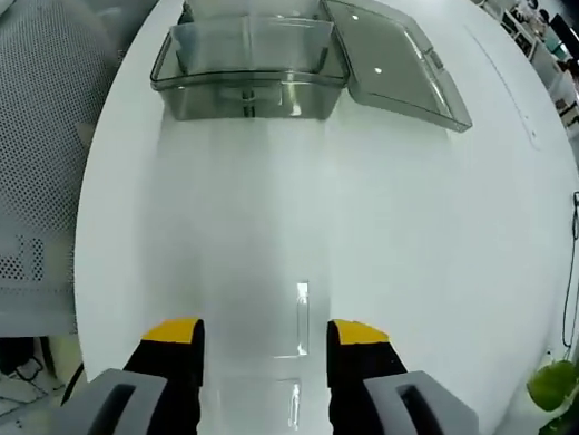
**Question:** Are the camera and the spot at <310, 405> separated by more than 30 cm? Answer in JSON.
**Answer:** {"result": false}

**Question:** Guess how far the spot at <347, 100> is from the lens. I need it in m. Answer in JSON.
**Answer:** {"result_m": 0.162}

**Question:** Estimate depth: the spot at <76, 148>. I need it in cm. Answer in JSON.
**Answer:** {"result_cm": 13.2}

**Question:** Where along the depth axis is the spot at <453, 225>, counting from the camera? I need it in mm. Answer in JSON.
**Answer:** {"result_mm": 153}

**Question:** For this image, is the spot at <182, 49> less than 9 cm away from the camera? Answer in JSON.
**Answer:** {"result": false}

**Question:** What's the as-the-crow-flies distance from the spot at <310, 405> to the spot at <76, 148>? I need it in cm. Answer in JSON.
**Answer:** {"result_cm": 26.7}

